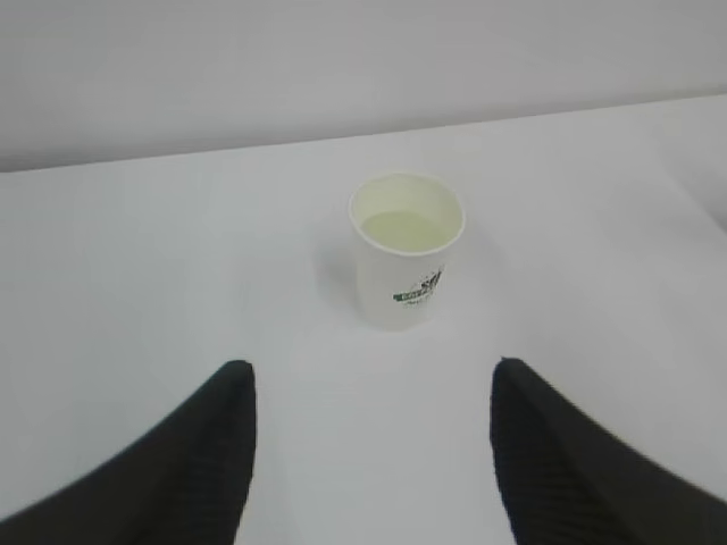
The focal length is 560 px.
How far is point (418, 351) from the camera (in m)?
0.451
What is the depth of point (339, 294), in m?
0.486
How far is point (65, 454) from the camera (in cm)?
38.4
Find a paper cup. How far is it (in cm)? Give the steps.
Pixel: (407, 218)
Edges: (402, 173), (418, 322)
Size in the image = sqrt((418 - 402)^2 + (322 - 173)^2) = 150 px
Actual size ≈ 12.2 cm
Distance = focal length * actual size / size in the image = 560 * 12.2 / 150 = 45.5 cm
